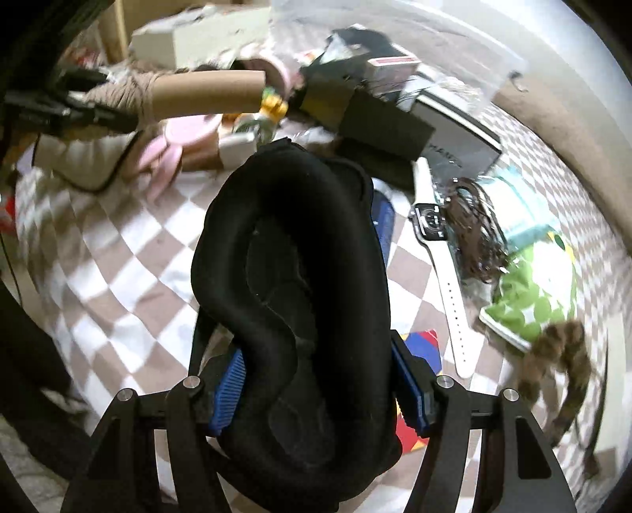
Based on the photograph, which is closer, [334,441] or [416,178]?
[334,441]

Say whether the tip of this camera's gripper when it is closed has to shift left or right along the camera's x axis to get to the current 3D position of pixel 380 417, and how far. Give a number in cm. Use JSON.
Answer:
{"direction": "right", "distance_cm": 2.4}

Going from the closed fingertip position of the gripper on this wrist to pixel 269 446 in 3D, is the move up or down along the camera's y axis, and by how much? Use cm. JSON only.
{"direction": "down", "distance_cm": 3.7}

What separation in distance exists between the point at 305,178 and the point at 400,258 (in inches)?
4.71

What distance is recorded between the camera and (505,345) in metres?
0.162

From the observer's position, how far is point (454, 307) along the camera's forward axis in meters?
0.173

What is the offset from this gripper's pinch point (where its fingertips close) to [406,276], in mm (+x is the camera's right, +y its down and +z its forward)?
(68, -32, 52)

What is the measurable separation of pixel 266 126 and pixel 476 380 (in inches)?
11.85

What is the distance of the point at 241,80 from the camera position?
5.42 inches

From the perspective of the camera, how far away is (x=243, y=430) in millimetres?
79

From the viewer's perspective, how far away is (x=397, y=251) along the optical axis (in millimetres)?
190

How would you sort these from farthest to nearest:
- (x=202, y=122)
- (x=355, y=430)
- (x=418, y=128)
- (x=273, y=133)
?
(x=273, y=133) → (x=202, y=122) → (x=418, y=128) → (x=355, y=430)

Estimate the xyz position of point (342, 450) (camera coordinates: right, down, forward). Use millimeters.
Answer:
(10, 77, 83)

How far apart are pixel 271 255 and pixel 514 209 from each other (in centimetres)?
21.3

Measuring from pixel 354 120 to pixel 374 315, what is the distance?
0.494ft

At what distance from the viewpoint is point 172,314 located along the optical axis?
5.78 inches

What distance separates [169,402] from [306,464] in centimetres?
6.5

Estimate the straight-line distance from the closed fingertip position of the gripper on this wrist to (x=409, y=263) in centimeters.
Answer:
10.1

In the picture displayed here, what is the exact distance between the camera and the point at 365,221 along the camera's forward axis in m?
0.097

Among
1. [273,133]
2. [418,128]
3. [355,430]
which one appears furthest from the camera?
[273,133]

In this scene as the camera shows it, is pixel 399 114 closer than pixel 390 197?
Yes

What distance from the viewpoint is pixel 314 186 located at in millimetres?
95

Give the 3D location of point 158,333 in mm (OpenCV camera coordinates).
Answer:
(-111, 43, 139)

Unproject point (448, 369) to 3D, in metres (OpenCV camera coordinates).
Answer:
(0.097, 0.073, 0.152)

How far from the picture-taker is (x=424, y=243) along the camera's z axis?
0.646ft

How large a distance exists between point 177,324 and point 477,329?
230 millimetres
